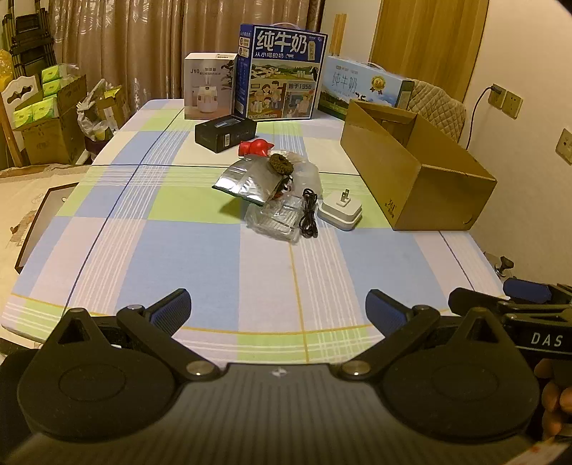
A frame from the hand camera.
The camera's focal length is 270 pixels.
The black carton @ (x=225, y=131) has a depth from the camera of 552 mm.
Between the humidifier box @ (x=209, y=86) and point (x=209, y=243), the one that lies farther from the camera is the humidifier box @ (x=209, y=86).
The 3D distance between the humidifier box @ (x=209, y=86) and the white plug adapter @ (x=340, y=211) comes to 500 mm.
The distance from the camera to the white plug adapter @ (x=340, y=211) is 412 mm.
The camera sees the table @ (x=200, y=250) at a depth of 353 mm.
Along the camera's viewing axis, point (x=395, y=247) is 406 mm out.
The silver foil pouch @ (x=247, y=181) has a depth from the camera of 399 mm.
